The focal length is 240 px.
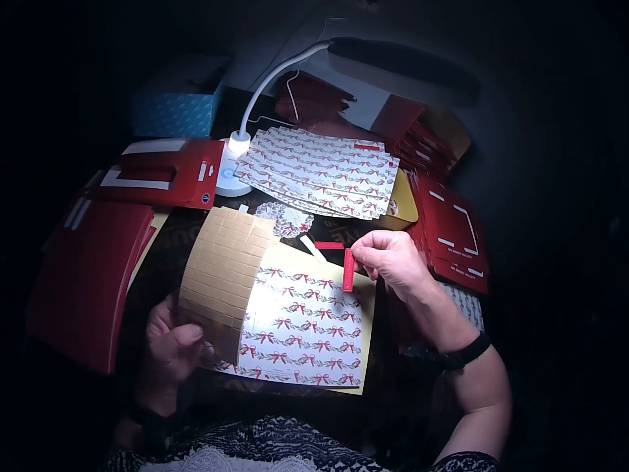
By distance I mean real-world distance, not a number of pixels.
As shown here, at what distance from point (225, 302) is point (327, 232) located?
0.938 ft

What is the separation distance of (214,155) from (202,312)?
1.084ft

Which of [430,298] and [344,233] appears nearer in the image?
[430,298]

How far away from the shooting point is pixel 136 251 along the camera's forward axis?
0.278m

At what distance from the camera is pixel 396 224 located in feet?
1.597

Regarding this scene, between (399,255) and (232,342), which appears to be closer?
(232,342)

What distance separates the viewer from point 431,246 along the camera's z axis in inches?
18.11

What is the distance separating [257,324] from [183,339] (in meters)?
0.137

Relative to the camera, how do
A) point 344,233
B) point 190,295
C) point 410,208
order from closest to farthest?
point 190,295 → point 344,233 → point 410,208

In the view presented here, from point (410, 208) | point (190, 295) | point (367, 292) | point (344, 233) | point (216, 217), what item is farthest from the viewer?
point (410, 208)

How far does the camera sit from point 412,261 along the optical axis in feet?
0.914

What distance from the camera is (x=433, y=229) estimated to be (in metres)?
0.482

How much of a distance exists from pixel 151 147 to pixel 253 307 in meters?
0.393

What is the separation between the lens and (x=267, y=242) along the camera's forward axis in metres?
0.232

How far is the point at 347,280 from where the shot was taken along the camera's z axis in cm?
32.9

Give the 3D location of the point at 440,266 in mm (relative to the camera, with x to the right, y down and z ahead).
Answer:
(259, 62, 448)

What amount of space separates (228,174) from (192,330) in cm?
30.3

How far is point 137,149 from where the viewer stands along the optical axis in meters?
0.390

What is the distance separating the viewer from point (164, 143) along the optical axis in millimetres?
420

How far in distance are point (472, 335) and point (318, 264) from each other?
10.67 inches

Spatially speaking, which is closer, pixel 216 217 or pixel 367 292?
pixel 216 217

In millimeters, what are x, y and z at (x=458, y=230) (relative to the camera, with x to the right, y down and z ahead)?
(361, -13, 530)

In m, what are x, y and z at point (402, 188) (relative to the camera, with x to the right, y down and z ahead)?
(0.225, -0.122, 0.583)
